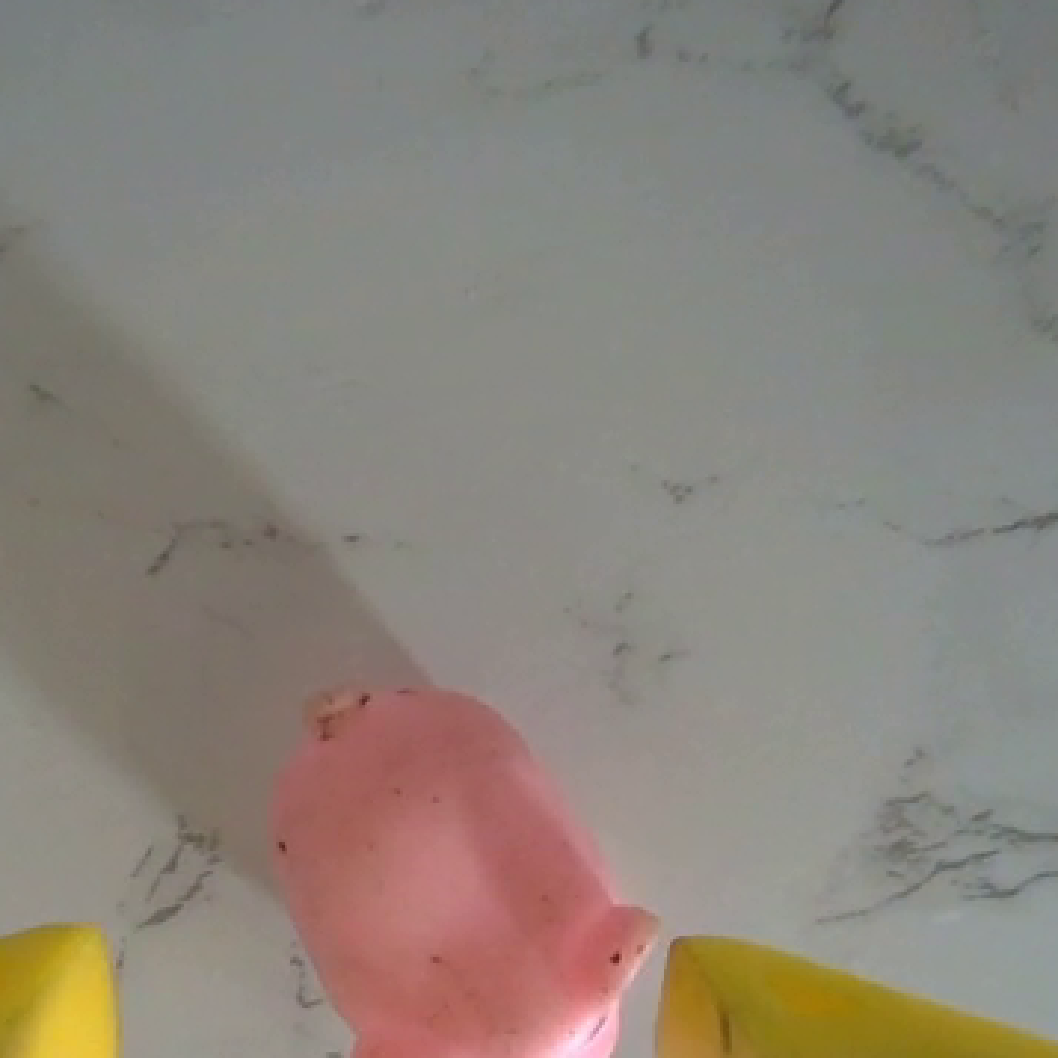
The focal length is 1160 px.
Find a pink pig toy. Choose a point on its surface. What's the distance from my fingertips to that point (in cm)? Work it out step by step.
Where the fingertips would meet: pixel (393, 994), depth ≈ 9.5 cm
Pink pig toy: pixel (466, 935), depth ≈ 10.8 cm
Ahead = object depth − fingertip depth = 10.8 − 9.5 = 1.3 cm
Right of the fingertips ≈ 0.7 cm
Down from the fingertips ≈ -0.1 cm
Straight-line distance = √(ahead² + right² + down²) = √(1.3² + 0.7² + (-0.1)²) = 1.5 cm
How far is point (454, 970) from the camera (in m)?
0.108
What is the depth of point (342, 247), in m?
0.132
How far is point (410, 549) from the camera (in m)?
0.133
